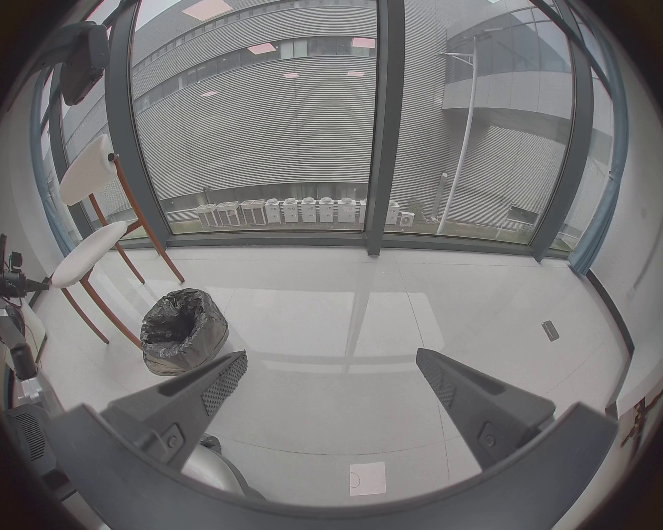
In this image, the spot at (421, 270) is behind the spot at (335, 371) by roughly 22.8 centimetres.
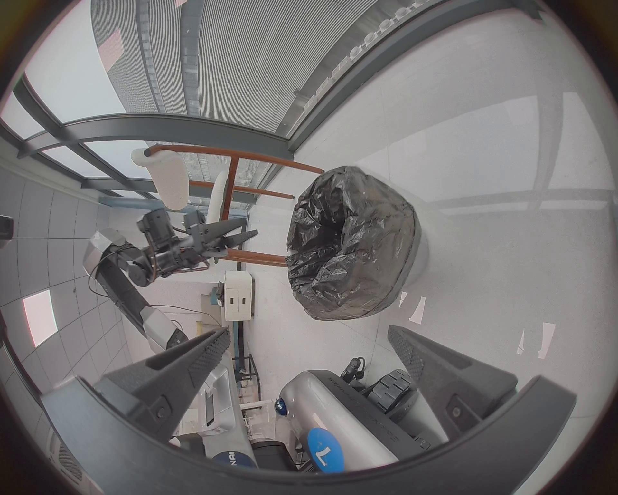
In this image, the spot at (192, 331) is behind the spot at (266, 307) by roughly 167.1 centimetres.
